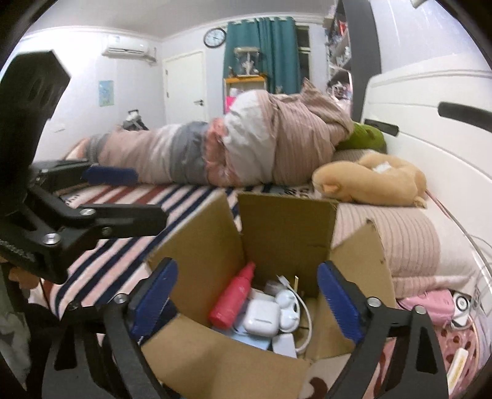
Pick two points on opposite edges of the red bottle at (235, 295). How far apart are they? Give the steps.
Real span ~ 3.4 cm
Edge pixels: (224, 289), (246, 301)
Span in the image = sqrt((246 - 224)**2 + (301 - 289)**2) = 25 px
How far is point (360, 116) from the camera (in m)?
1.109
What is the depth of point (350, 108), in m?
1.133
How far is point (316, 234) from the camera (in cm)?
22.6
